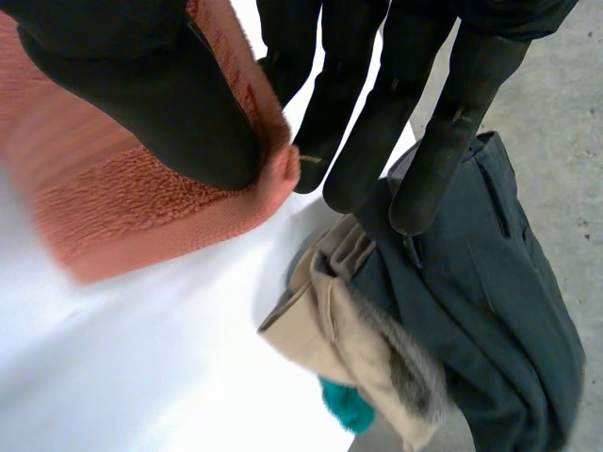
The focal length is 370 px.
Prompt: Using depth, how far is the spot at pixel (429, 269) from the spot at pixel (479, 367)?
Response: Roughly 6.8 cm in a straight line.

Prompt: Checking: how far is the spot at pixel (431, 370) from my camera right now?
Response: Roughly 26.7 cm.

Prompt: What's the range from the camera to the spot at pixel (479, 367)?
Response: About 22.6 cm from the camera.

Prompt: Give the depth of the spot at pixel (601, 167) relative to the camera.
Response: The depth is 52.8 cm.

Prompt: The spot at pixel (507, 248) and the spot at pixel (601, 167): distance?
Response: I get 45.5 cm.

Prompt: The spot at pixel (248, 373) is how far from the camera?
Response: About 30.1 cm from the camera.

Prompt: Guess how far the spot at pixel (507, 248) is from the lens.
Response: The camera is 21.4 cm from the spot at pixel (507, 248).

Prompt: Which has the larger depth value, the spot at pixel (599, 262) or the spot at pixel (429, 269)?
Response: That's the spot at pixel (599, 262).

